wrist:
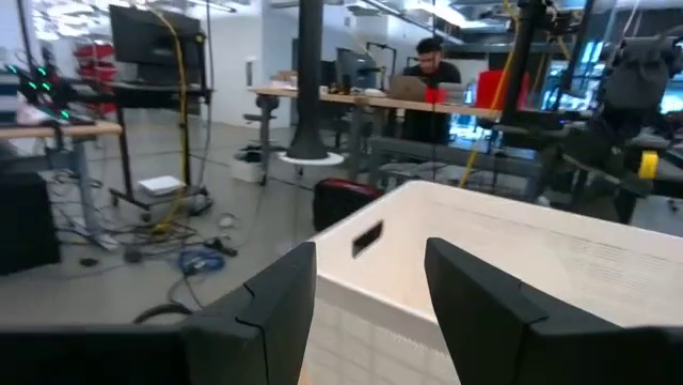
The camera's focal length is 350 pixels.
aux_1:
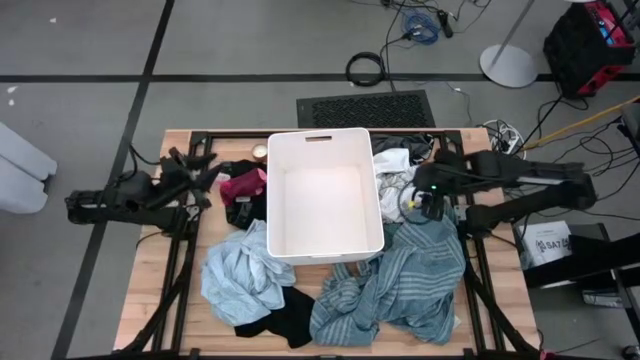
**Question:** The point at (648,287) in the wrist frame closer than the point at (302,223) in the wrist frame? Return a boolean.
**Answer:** True

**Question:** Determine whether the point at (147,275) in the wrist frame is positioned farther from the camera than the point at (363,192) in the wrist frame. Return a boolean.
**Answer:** False

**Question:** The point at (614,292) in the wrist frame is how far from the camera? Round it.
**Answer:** Approximately 0.4 m.

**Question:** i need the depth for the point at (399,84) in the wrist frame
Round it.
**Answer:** About 2.9 m.

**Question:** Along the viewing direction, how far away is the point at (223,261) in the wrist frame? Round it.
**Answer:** Approximately 2.2 m.

